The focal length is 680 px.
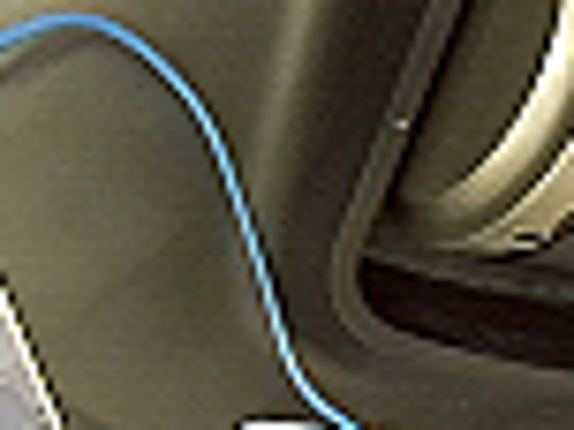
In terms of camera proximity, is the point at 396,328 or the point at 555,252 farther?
the point at 396,328

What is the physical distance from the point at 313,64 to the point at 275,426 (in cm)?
14.4

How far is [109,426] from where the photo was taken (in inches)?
9.96

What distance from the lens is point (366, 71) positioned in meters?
0.227

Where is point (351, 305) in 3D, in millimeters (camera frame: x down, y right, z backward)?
(33, 23, -243)

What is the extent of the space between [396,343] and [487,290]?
0.101m

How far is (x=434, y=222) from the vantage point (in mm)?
214

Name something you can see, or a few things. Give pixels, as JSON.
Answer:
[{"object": "blue cable", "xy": [222, 162]}]

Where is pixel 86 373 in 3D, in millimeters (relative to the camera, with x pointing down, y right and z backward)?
(58, -73, -245)

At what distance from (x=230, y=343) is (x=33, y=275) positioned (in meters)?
0.076

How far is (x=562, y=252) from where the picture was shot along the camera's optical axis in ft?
0.670

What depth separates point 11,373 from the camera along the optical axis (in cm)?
60.8

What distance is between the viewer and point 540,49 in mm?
180

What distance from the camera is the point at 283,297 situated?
10.08 inches

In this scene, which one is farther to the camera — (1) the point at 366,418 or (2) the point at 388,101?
(1) the point at 366,418

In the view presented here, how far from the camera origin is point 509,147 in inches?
7.24

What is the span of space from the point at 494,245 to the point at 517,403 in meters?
0.133

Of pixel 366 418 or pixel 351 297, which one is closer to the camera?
pixel 351 297
